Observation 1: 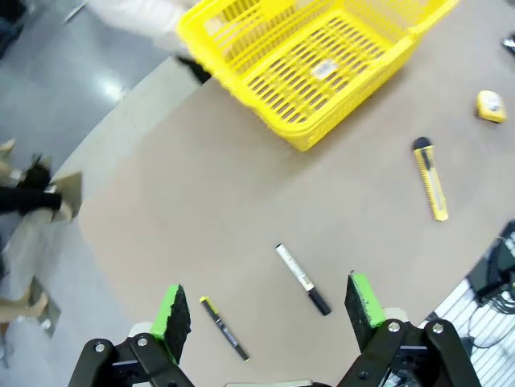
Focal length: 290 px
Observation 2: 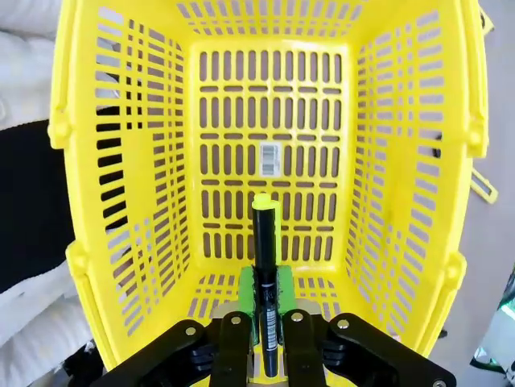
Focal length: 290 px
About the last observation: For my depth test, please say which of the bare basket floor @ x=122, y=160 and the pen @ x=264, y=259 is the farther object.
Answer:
bare basket floor
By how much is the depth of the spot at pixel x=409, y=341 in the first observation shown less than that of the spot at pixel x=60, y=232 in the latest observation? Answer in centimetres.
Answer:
16.6
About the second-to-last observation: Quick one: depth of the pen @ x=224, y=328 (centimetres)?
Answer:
45.5
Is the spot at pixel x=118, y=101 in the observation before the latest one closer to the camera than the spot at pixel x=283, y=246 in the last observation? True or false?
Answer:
False.
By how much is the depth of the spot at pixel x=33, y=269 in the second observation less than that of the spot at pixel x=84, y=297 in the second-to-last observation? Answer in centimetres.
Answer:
126.0
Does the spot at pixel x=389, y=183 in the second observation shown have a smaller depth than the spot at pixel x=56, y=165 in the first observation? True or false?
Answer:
True.
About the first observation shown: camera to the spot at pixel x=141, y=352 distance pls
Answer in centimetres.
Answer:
8.3
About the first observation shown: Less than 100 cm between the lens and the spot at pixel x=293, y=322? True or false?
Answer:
True.
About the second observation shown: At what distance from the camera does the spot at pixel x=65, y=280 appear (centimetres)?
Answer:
27.1
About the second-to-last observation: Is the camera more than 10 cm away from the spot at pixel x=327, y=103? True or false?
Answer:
True.
